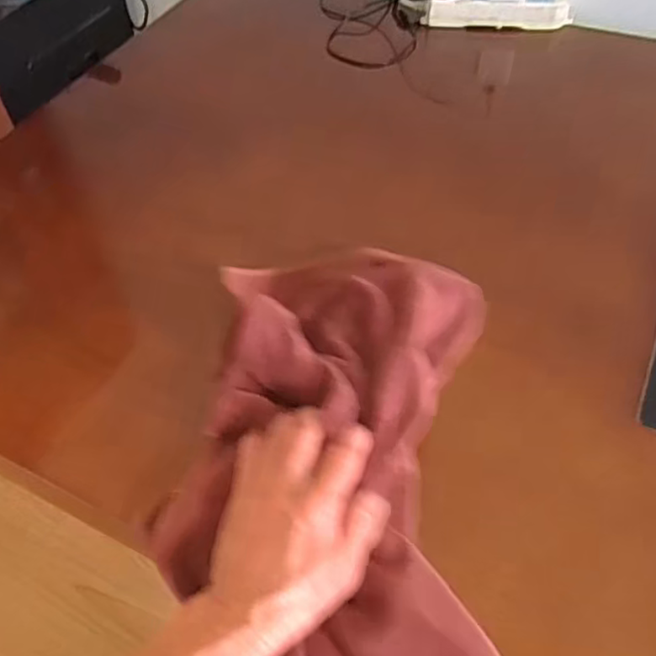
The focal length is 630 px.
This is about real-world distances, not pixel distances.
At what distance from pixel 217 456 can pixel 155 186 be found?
1.088ft

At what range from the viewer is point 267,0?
92.0 cm

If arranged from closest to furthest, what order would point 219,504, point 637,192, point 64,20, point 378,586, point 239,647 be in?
point 239,647
point 378,586
point 219,504
point 637,192
point 64,20

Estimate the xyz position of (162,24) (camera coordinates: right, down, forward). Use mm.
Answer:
(-225, -411, 868)

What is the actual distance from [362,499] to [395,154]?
1.289 ft

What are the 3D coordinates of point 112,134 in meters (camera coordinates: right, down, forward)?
(-0.231, -0.207, 0.677)

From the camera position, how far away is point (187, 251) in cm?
60.3

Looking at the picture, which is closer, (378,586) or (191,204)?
(378,586)

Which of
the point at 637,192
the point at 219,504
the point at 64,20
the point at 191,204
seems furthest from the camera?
the point at 64,20

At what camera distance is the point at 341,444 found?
41.3cm

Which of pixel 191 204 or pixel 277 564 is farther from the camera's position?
pixel 191 204

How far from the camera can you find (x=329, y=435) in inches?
16.41

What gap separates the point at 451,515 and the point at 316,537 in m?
0.121

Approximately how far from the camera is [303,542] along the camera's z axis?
35.3cm

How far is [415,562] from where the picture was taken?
1.240ft

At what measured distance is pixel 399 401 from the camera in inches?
17.22

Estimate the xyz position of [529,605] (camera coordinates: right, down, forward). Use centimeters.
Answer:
(12.5, 17.3, 39.4)

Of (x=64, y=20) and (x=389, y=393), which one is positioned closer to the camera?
(x=389, y=393)

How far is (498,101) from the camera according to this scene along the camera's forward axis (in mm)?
901

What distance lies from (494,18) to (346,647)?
0.777m

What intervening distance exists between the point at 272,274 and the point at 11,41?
28.12 inches

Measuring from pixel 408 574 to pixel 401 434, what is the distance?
0.097 metres

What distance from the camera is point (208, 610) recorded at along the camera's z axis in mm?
343
